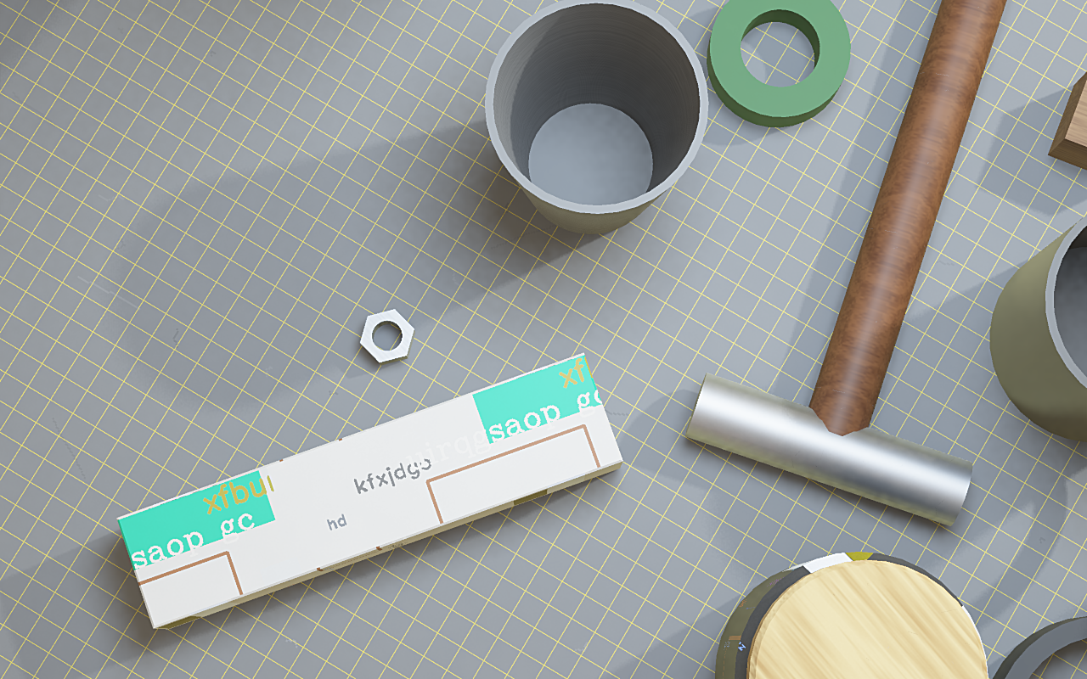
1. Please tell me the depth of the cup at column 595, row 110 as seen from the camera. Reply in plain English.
Looking through the camera, the cup at column 595, row 110 is about 0.941 metres away.
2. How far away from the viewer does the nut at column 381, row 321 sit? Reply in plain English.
Seen from the camera, the nut at column 381, row 321 lies at a depth of 0.923 metres.
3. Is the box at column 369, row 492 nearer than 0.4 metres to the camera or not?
no
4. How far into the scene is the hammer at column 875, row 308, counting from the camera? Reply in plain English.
Measured from the camera, the hammer at column 875, row 308 is 0.908 metres away.
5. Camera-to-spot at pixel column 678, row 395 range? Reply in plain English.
In camera coordinates, the spot at pixel column 678, row 395 has a depth of 0.929 metres.
